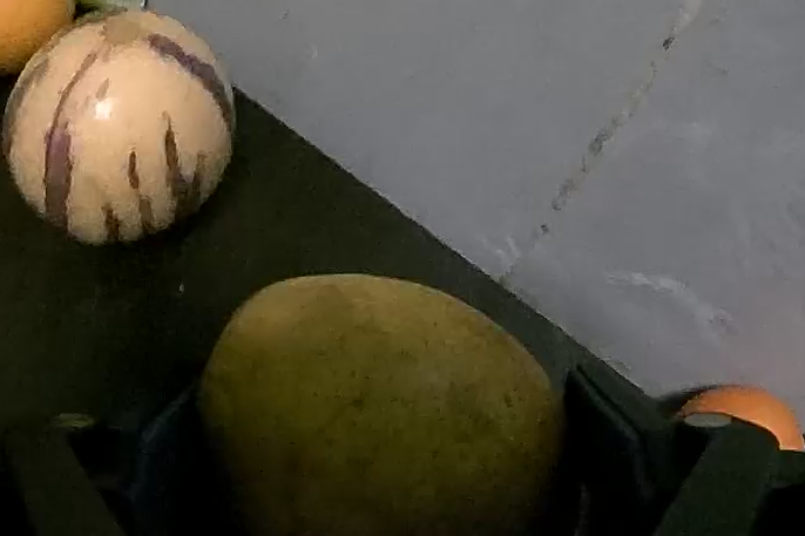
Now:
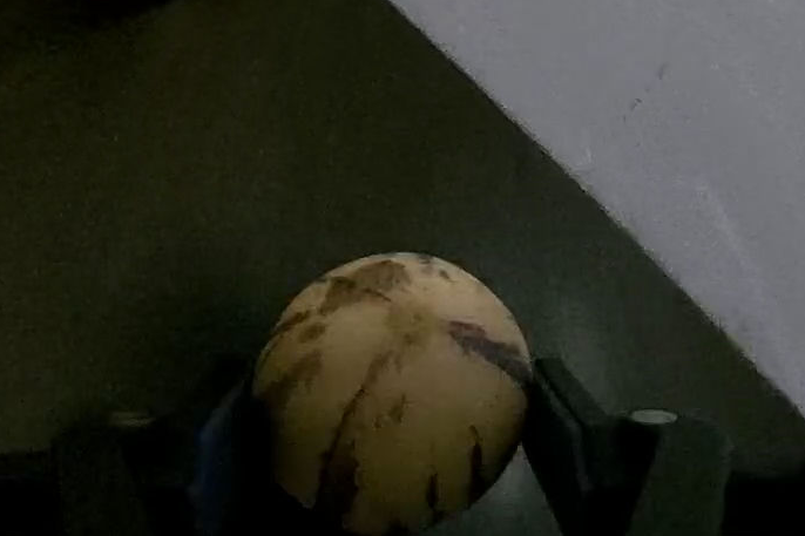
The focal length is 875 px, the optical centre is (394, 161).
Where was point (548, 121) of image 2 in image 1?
[458, 218]
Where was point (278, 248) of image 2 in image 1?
hidden
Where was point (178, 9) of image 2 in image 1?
out of view
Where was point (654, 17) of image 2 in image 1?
[578, 77]
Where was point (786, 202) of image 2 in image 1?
[782, 290]
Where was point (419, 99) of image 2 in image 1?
[289, 216]
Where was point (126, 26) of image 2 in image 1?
out of view
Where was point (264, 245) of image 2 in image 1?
hidden
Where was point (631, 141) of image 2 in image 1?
[568, 234]
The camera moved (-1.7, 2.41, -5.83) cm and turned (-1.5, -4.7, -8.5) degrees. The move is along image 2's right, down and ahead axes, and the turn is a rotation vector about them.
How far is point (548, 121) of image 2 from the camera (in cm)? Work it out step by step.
Same point in image 1: (458, 218)
Lens distortion: small
With the camera's turn undone = (458, 218) rotated by (1.5, 4.7, 8.5) degrees = (523, 210)
Disparity in y = 210 − 121 = 89 px
Pixels from centre = 210 − 161 = 49 px
Depth = (focal length × move down − pixels from centre × move ahead) / disparity = (875 × 2.41 − 49 × (-5.83)) / 89 = (2108.75 − (-285.67)) / 89 = 2394.42 / 89 = 26.9 cm
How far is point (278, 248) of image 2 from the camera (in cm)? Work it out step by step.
Same point in image 1: hidden, so can't triangulate
Estimated depth ≈ 22.2 cm
